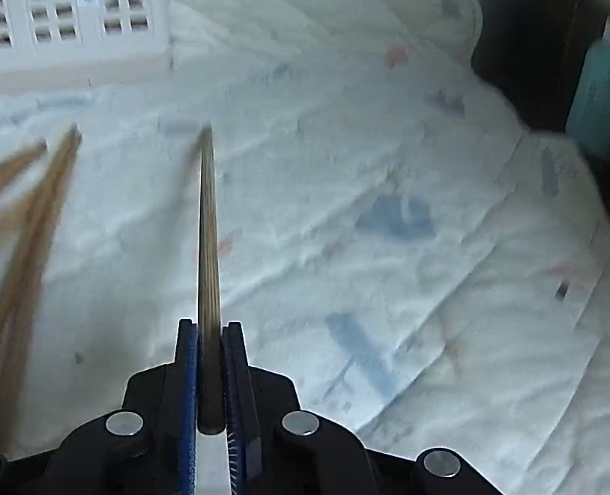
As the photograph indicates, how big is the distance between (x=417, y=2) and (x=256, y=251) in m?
0.34

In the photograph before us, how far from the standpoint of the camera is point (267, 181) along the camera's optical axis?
25.9 cm

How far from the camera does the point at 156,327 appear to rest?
177 mm

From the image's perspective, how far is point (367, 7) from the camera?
0.41m

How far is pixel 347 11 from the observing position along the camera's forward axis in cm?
40.6

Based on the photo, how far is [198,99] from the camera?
336 millimetres

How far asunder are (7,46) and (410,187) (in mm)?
342

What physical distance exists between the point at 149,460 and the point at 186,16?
16.69 inches

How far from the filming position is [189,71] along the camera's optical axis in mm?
381

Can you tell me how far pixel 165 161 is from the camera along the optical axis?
266 mm

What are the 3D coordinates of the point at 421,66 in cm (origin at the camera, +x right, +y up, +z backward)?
(12.5, 17.8, -43.3)

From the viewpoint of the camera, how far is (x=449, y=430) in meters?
0.15

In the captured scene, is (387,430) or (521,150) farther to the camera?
(521,150)

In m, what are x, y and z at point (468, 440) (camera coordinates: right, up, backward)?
(0.063, -0.070, -0.152)

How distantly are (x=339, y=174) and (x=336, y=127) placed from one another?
61 mm

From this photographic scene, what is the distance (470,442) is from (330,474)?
109mm

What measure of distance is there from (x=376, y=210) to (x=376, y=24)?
0.26 m

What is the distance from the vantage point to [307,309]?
0.629 ft

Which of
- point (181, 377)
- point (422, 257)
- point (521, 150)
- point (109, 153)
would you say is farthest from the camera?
point (521, 150)

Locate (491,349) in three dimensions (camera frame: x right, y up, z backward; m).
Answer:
(0.081, -0.043, -0.184)

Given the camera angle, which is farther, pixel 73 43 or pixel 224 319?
pixel 73 43

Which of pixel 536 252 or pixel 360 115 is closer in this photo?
pixel 536 252

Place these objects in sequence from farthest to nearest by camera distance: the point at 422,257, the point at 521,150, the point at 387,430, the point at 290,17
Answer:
the point at 290,17 > the point at 521,150 > the point at 422,257 > the point at 387,430
